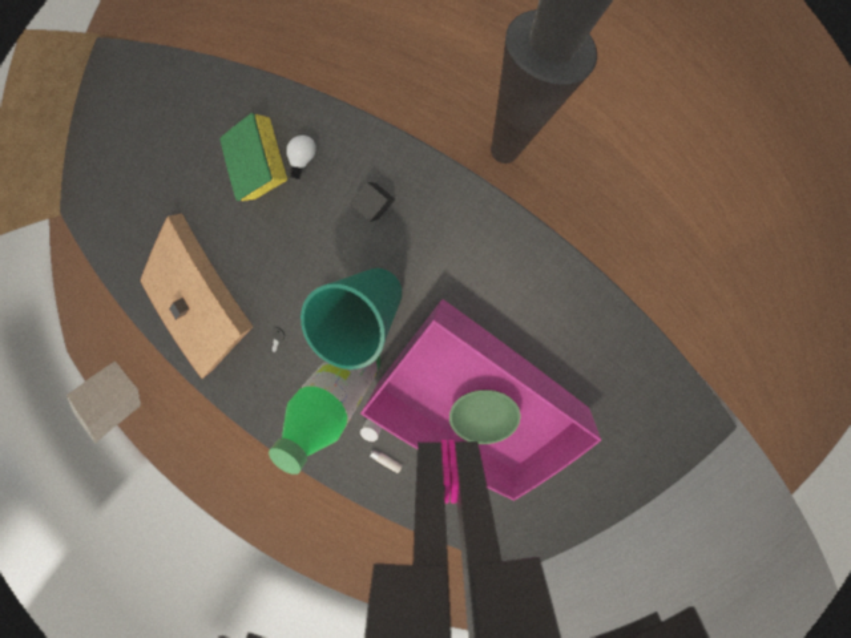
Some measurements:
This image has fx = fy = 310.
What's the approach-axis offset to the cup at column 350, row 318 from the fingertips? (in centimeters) 19.0
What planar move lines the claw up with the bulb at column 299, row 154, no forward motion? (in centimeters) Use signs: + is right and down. (-13.7, -17.3)
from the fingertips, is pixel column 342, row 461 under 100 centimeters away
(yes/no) Yes.
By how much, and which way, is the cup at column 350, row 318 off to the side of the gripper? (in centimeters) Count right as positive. -8.8
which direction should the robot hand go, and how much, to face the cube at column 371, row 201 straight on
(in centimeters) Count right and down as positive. (-6.1, -11.8)
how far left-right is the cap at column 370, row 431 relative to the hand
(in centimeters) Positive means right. -8.5
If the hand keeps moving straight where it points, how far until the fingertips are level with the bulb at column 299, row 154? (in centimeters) 19.2
